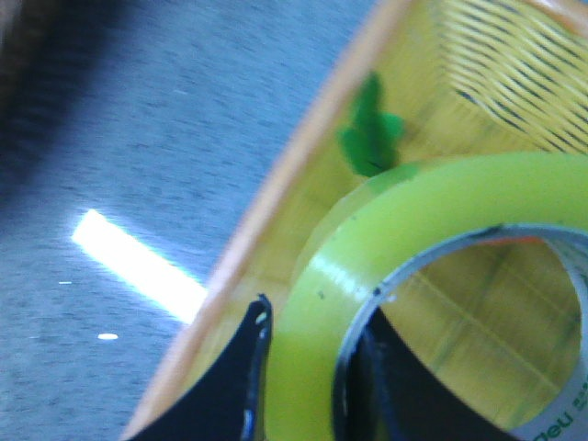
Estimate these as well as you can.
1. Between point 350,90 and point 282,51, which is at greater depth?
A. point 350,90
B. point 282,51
B
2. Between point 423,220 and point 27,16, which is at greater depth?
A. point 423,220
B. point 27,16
B
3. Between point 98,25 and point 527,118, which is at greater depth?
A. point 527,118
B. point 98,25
B
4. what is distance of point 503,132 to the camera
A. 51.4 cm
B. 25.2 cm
B
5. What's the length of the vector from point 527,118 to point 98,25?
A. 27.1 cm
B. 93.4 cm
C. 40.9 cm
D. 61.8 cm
A
